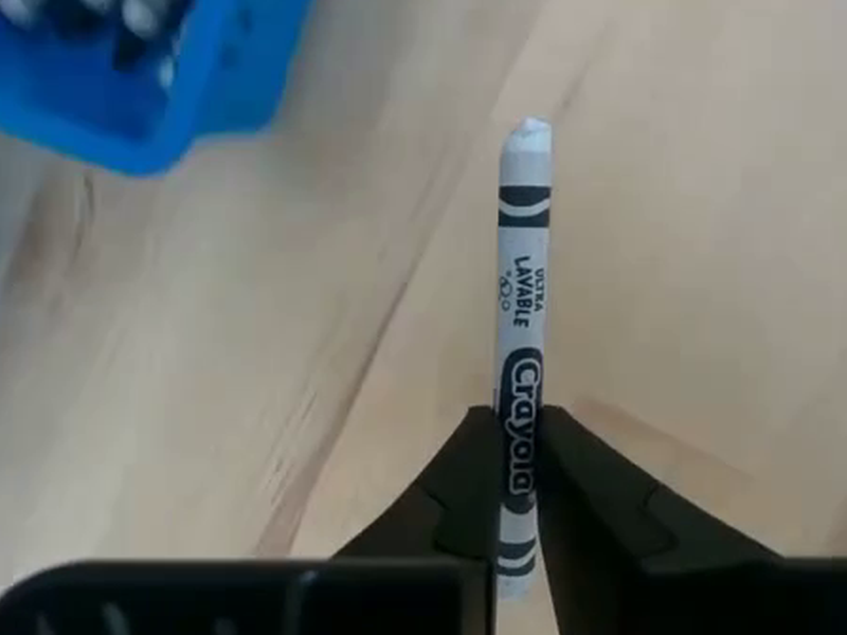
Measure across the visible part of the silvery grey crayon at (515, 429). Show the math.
Real size: about 7.8 cm
Edges: (509, 598), (528, 119)
Size in pixels = sqrt((528 - 509)^2 + (598 - 119)^2) = 479 px
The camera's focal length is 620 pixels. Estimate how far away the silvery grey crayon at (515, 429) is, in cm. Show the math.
Distance from the camera = focal length * real size / size in pixels = 620 * 7.8 / 479 = 10.1 cm
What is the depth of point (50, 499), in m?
0.153
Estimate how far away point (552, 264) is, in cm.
13.5
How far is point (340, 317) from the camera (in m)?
0.140
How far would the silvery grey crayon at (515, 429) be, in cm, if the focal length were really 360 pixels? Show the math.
Distance from the camera = focal length * real size / size in pixels = 360 * 7.8 / 479 = 5.9 cm
